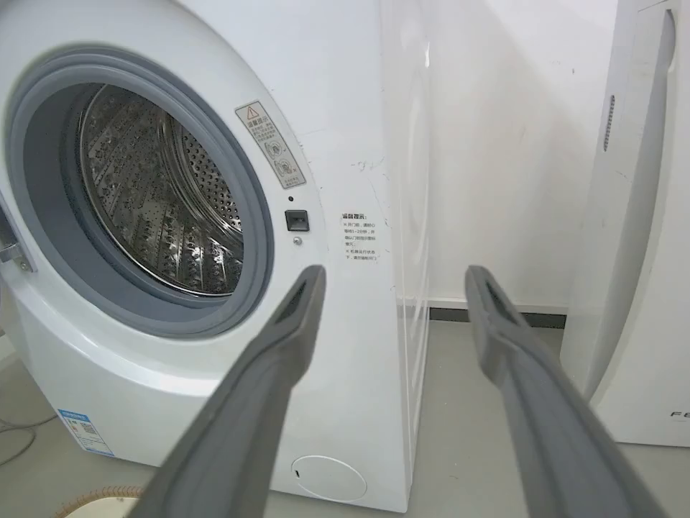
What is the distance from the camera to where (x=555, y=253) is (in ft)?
2.533

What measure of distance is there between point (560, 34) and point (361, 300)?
654 mm

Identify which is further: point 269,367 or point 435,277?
point 435,277

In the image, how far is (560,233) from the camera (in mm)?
748

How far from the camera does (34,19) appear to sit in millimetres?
353

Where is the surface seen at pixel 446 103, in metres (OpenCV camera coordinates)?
(0.214, -0.327, 0.717)

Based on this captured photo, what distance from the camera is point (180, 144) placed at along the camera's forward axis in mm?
788

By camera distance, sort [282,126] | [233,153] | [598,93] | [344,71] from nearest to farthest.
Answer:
[344,71], [282,126], [233,153], [598,93]

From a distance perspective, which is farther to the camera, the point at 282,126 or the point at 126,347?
the point at 126,347

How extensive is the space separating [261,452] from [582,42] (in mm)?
832

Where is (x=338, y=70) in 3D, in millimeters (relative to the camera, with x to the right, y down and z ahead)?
(-4, -144, 271)

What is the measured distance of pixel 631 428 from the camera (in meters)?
0.535

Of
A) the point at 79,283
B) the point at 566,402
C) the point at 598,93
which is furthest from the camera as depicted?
the point at 598,93

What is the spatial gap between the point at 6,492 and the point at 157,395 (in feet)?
1.428

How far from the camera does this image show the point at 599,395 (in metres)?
0.527

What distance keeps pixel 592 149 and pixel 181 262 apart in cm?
87.0

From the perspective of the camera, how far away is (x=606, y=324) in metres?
0.501

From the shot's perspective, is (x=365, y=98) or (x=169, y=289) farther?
(x=169, y=289)

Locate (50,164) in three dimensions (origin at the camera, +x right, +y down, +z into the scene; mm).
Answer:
(-366, -118, 475)

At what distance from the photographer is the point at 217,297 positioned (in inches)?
21.88

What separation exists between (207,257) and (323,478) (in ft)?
1.612

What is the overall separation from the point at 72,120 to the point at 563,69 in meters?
0.800

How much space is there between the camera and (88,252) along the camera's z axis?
0.531m
